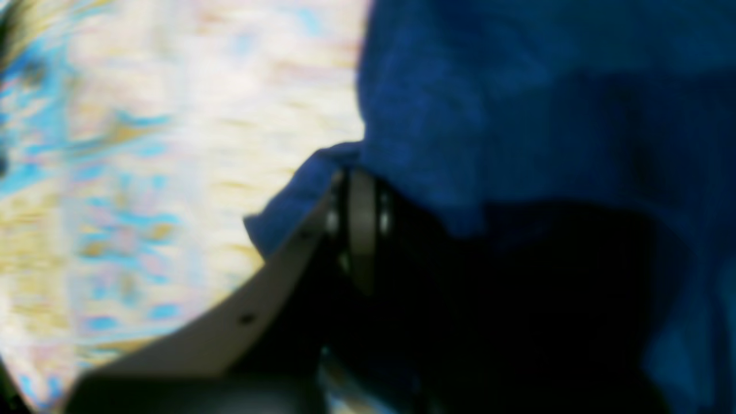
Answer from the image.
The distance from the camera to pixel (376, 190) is 10 centimeters.
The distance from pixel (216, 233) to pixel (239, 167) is 3 centimeters.
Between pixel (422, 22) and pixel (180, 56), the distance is 9 centimeters.
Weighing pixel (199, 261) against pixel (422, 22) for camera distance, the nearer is pixel (422, 22).
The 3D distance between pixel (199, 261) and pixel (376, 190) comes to 8 centimeters.
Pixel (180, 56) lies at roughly 12 centimeters from the camera.
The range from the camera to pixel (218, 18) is 12 centimeters.
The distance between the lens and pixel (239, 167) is 12 centimeters.
